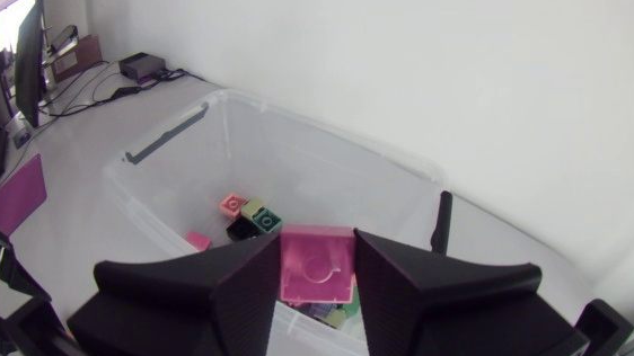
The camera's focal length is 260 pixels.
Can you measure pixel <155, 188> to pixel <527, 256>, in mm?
617mm

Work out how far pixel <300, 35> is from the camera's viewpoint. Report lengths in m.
0.469m

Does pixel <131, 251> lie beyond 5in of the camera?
yes

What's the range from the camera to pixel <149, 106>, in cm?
57.8cm

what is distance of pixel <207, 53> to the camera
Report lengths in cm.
63.8cm

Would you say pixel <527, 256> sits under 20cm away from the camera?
no

